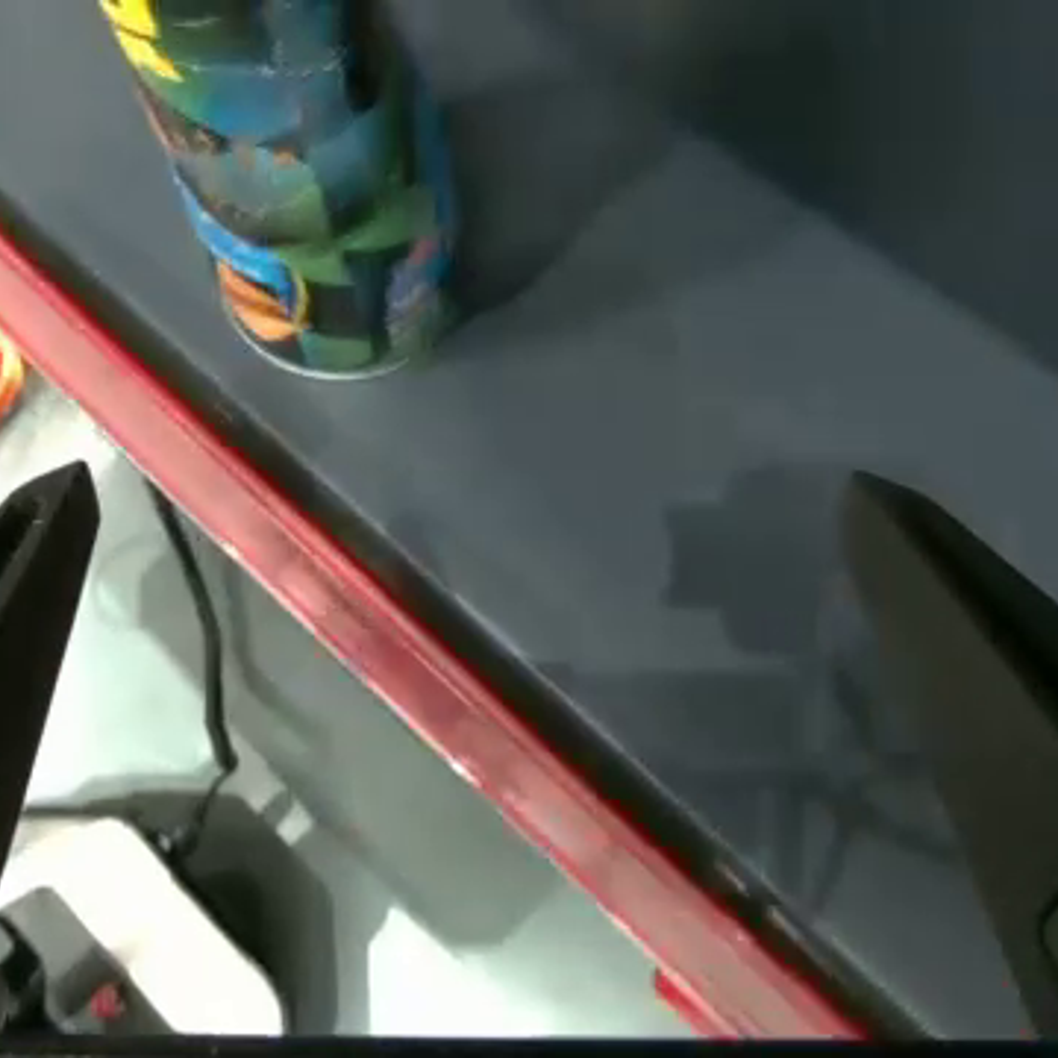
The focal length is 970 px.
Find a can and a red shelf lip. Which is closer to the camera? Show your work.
Can: pixel (280, 89), depth ≈ 16.8 cm
Red shelf lip: pixel (745, 997), depth ≈ 21.9 cm
Comparison: 16.8 < 21.9
Closer: can
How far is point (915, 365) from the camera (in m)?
0.247
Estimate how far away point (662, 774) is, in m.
0.223
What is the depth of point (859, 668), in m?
0.226
